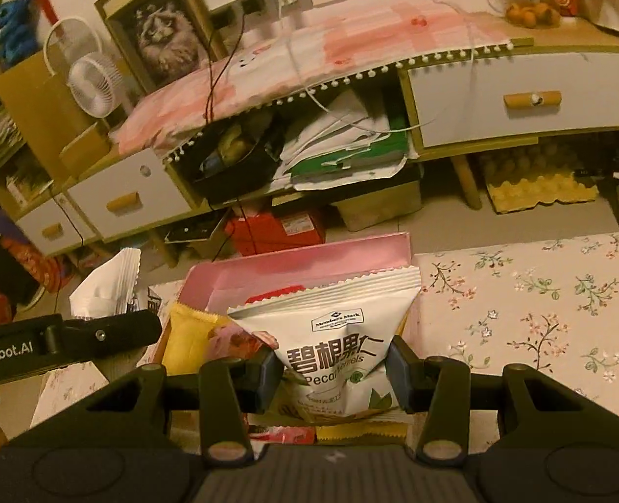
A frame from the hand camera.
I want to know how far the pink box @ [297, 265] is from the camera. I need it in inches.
15.1 inches

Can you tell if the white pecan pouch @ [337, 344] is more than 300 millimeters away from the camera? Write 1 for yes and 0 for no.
0

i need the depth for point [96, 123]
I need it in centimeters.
82.7 centimeters

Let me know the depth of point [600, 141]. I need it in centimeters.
64.0 centimeters

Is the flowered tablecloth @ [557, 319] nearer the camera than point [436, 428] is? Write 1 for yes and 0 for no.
0

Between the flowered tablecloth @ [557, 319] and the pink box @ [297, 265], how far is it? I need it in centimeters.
26.1 centimeters

